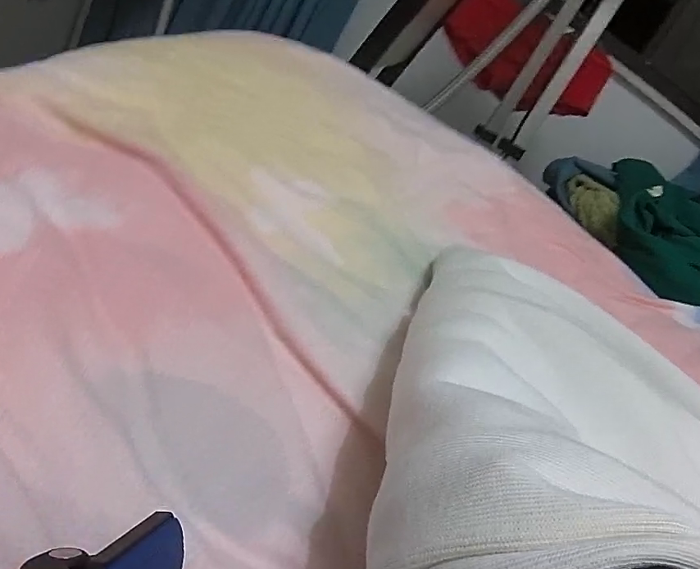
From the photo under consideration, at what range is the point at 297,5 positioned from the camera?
1710 mm

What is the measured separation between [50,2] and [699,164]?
200.4 centimetres

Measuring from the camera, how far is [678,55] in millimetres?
1618

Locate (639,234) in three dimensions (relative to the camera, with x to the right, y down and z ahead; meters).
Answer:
(0.630, -0.125, 1.245)

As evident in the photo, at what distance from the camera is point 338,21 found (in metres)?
1.722

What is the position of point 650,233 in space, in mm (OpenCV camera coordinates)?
(691, -136, 1309)

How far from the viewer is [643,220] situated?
1.277 meters

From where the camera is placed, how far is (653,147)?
5.336 ft

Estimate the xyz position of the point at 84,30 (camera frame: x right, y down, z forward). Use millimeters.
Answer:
(-890, -889, 1834)

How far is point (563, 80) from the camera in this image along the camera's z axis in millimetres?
1098

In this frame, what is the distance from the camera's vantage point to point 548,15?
3.990 ft

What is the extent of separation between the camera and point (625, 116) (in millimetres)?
1619

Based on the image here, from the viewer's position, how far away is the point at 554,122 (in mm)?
1676
